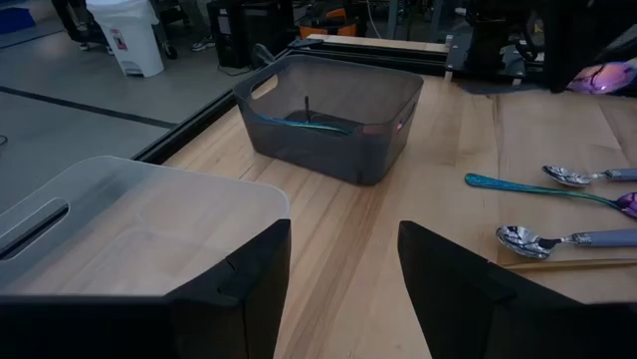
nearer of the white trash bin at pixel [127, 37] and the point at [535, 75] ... the point at [535, 75]
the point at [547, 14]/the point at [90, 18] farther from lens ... the point at [90, 18]
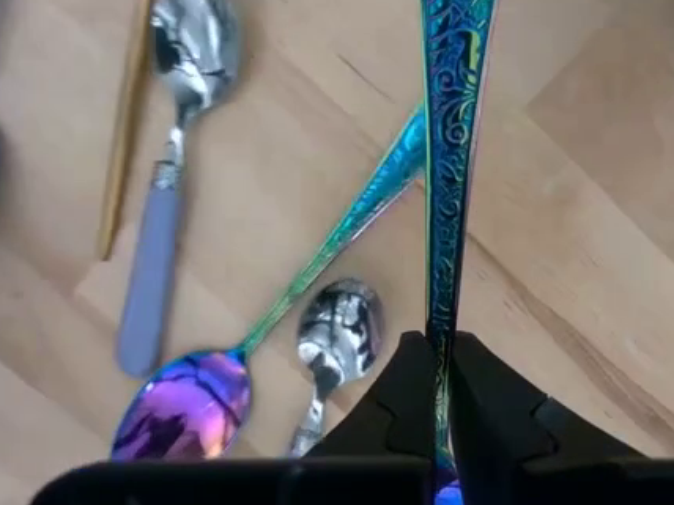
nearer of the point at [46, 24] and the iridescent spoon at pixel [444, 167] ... the iridescent spoon at pixel [444, 167]
